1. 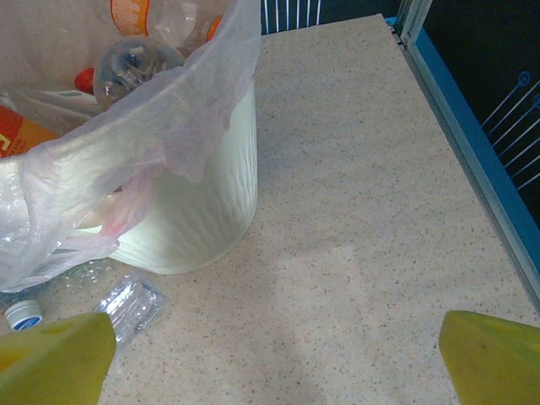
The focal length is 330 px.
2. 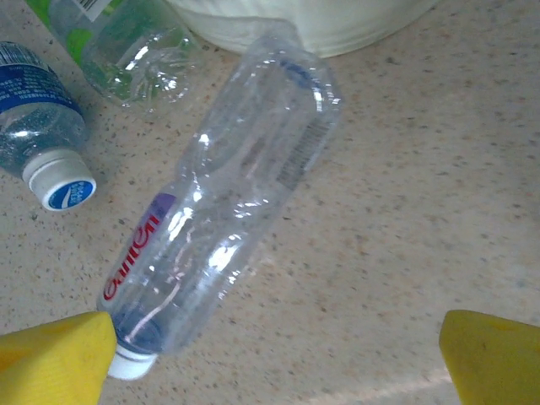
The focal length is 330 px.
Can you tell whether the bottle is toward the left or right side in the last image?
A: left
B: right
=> A
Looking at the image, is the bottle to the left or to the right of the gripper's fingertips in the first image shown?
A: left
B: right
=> A
